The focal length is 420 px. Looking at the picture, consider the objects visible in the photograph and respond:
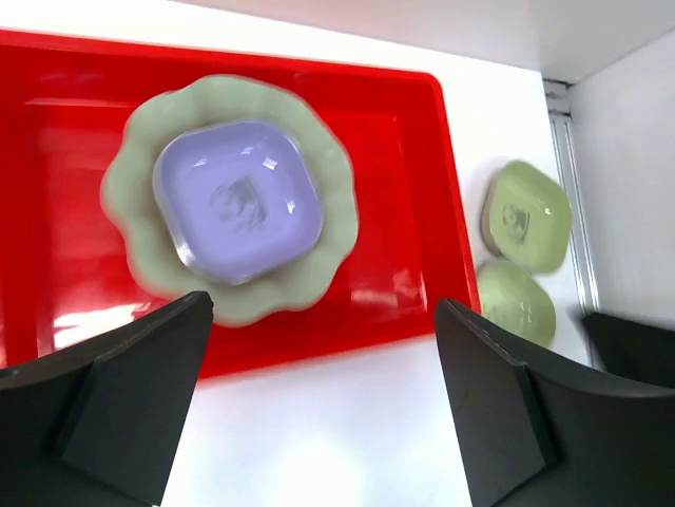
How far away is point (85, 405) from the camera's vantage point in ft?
0.26

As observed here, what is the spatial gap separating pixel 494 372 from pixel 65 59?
0.40 meters

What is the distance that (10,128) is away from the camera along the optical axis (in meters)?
0.33

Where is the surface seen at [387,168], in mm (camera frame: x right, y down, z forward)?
(62, -111, 517)

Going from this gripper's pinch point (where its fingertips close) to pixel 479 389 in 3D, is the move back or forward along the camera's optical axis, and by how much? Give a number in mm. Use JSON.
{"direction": "back", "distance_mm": 47}

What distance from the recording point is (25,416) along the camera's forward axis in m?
0.06

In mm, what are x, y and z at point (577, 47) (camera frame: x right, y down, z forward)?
(352, -308, 601)

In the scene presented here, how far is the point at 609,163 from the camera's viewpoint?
67.0cm

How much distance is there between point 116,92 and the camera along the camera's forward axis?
388 mm

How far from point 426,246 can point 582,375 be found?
0.43m

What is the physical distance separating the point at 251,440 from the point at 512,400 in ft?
1.26

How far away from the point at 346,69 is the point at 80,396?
0.42 metres

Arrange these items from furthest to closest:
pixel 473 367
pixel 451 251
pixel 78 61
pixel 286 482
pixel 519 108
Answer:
pixel 519 108 → pixel 451 251 → pixel 286 482 → pixel 78 61 → pixel 473 367

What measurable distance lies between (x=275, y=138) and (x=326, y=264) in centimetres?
13.7

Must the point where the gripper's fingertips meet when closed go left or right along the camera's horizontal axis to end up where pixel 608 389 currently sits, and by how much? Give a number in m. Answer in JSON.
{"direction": "right", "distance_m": 0.050}

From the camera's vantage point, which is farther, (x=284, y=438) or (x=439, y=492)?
(x=439, y=492)

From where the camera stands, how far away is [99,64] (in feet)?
1.15

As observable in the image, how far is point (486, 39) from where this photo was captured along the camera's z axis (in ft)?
1.85

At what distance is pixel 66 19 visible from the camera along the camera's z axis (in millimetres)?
399

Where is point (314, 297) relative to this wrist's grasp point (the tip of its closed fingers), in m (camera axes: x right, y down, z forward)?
(-0.015, 0.021, 0.240)

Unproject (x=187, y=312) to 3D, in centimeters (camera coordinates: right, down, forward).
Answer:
(-4.7, 1.7, 12.9)

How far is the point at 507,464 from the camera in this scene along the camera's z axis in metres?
0.09

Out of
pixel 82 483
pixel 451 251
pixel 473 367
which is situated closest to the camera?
pixel 82 483

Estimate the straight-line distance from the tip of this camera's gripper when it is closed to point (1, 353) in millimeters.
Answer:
268

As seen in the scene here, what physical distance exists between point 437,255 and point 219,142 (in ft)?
0.89

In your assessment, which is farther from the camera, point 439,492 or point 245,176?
point 439,492

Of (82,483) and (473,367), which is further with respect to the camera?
(473,367)
